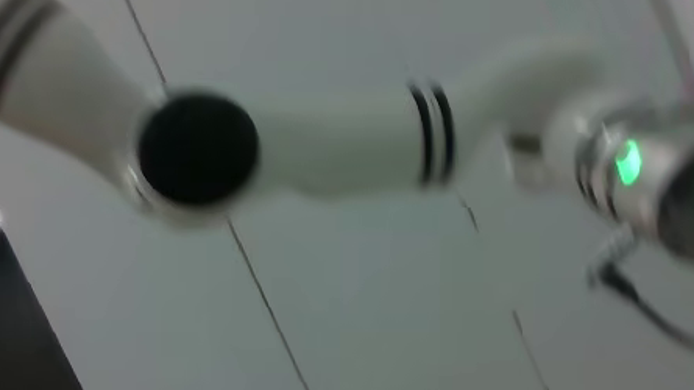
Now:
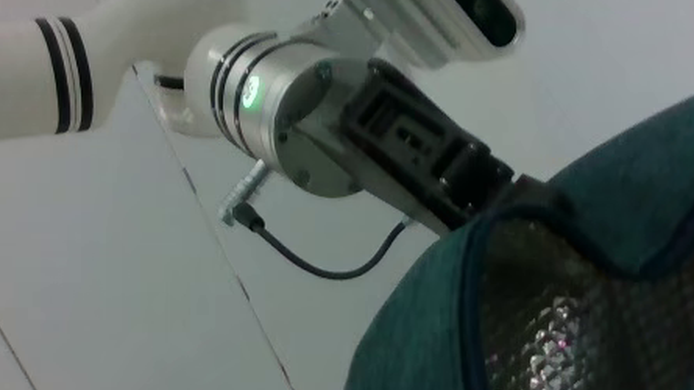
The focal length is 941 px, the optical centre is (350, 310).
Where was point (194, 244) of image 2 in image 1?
[472, 274]
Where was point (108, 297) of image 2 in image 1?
[388, 320]
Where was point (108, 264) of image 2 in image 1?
[390, 289]
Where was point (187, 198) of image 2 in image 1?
[470, 229]
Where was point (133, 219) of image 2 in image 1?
[416, 247]
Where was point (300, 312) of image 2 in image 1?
[574, 348]
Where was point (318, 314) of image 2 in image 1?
[594, 351]
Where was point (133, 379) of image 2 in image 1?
out of view
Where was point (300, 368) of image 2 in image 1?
out of view
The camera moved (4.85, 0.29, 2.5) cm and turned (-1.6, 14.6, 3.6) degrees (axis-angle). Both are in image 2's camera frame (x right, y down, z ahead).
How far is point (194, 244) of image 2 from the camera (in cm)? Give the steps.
Match in image 1: (472, 274)
Lens distortion: small
With the camera's turn undone = (472, 274) rotated by (1.6, -14.6, -3.6) degrees = (228, 247)
Disparity in x = 228 - 194 = 34 px
Pixels from centre = 228 - 350 = -122 px
Depth = (focal length * move right - pixels from centre * move ahead) / disparity = (941 * 4.85 - (-122) * 2.5) / 34 = (4563.85 - (-305)) / 34 = 4868.85 / 34 = 143.2 cm
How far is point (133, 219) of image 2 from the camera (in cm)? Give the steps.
Match in image 1: (416, 247)
Lens distortion: small
With the camera's turn undone = (416, 247) rotated by (1.6, -14.6, -3.6) degrees = (169, 223)
Disparity in x = 169 - 133 = 36 px
Pixels from centre = 169 - 350 = -181 px
Depth = (focal length * move right - pixels from centre * move ahead) / disparity = (941 * 4.85 - (-181) * 2.5) / 36 = (4563.85 - (-452.5)) / 36 = 5016.35 / 36 = 139.3 cm
